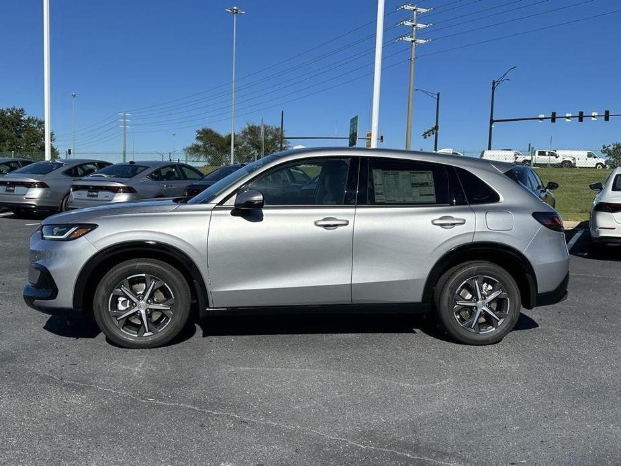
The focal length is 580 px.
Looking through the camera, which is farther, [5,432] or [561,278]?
[561,278]

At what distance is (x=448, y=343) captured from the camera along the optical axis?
5102 millimetres

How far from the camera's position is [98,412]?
3598 millimetres

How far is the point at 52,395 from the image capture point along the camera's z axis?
3828 mm

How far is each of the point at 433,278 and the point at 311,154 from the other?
4.88 feet

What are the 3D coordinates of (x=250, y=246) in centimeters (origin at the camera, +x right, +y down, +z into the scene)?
(-48, 11, 460)

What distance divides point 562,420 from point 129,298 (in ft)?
10.7

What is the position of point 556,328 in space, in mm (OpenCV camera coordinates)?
(2417, 938, 5645)

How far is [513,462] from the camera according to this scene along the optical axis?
309cm

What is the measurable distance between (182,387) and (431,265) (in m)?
2.22

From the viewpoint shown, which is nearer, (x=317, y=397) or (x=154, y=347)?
(x=317, y=397)

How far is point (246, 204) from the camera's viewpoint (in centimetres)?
452

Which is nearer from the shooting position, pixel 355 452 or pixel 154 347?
pixel 355 452

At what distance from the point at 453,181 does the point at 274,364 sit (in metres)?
2.19

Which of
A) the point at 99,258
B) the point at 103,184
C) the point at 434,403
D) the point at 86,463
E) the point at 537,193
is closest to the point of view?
the point at 86,463

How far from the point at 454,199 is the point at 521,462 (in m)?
2.42

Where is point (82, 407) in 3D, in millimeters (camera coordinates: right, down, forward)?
(-1450, 1111, 3656)

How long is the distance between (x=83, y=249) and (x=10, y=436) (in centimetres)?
162

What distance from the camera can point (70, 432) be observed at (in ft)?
10.9

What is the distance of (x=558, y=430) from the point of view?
3.46 meters

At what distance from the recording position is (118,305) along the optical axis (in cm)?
463

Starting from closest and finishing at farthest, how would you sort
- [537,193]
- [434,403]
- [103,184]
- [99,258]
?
[434,403] → [99,258] → [537,193] → [103,184]

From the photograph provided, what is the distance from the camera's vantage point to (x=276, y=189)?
484 centimetres
